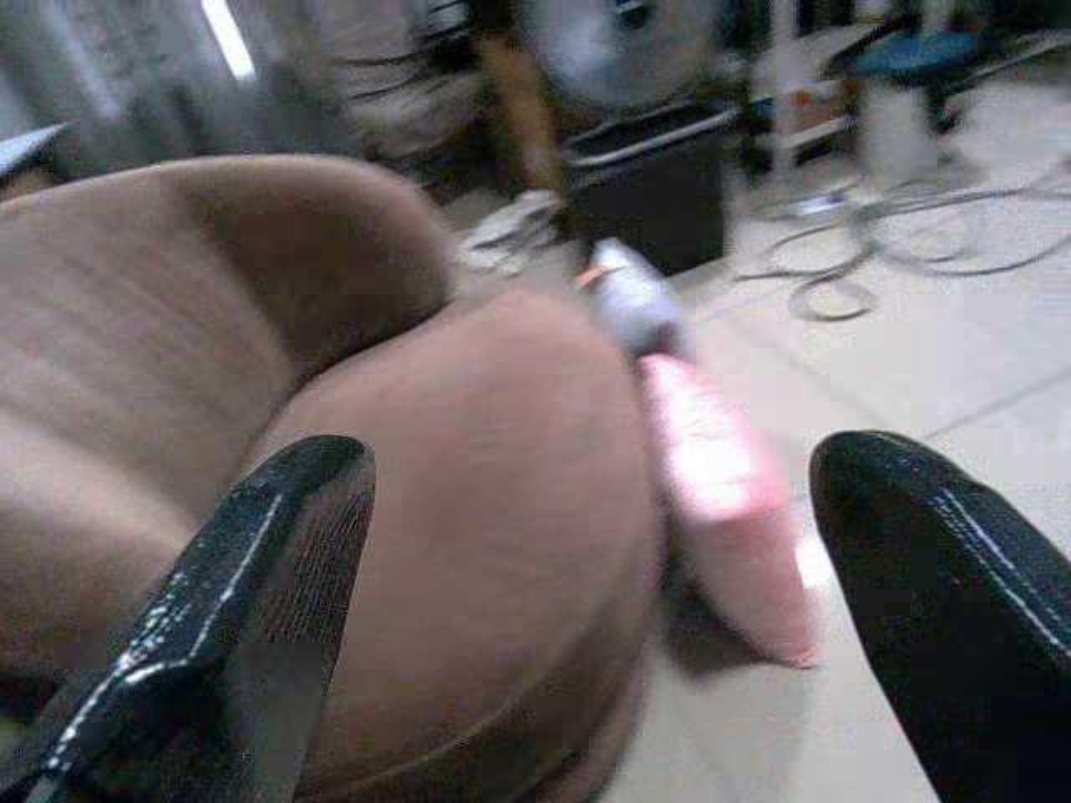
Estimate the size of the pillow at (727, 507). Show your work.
Real size: about 38.3 cm
Edge pixels: (690, 365), (768, 658)
Size in the image = sqrt((768 - 690)^2 + (658 - 365)^2) = 303 px
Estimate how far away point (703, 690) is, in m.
0.88
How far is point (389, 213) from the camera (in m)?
1.00
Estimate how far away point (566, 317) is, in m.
0.96
